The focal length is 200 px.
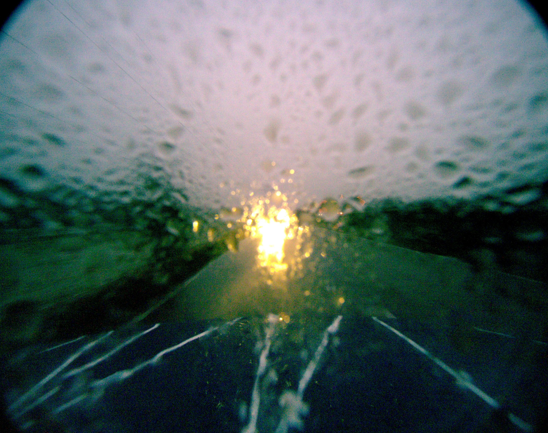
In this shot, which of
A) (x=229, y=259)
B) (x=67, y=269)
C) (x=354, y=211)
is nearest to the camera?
(x=229, y=259)

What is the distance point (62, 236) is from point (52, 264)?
121 ft

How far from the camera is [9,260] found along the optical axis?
23.3 m

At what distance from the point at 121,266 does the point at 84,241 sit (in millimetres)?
29302

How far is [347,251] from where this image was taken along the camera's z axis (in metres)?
9.11

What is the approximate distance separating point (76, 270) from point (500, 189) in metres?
31.9

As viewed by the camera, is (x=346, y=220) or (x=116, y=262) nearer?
(x=116, y=262)

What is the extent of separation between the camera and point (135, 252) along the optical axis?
27.7m

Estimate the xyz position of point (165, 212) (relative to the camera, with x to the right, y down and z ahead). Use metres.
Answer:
(-6.28, -0.22, 11.32)

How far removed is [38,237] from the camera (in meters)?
45.8

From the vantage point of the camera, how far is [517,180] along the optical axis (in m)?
9.25

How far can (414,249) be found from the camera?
401 inches

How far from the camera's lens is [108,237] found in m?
46.1

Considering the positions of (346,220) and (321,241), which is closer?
(321,241)

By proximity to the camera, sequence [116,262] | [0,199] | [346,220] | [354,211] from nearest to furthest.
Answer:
[116,262], [346,220], [354,211], [0,199]

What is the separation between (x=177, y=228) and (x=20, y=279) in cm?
1668

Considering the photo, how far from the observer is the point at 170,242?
11.3 m

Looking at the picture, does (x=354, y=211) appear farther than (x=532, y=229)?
Yes

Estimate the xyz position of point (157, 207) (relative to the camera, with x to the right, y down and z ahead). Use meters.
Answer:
(-6.41, -0.49, 10.85)

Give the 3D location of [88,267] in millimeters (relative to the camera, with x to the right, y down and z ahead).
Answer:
(-18707, 5161, 19820)

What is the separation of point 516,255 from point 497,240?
3.54 ft

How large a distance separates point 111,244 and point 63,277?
21938 millimetres

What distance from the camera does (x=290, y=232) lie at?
5572mm
